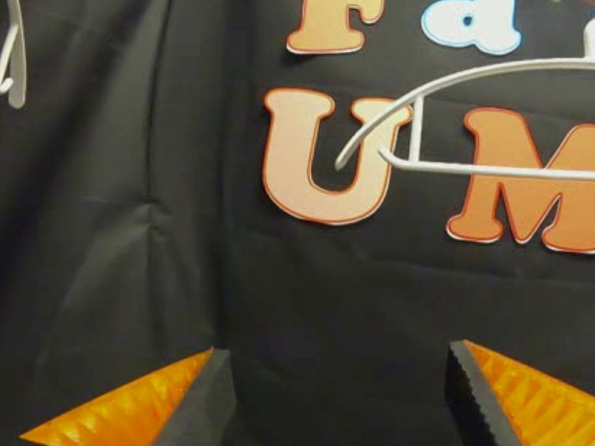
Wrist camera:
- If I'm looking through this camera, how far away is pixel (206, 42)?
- 104.0 cm, roughly.
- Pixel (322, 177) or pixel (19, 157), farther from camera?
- Pixel (322, 177) is further away.
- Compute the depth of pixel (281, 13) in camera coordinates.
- It's about 100.6 cm away.
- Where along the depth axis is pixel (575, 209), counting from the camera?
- It's 82.0 cm away.
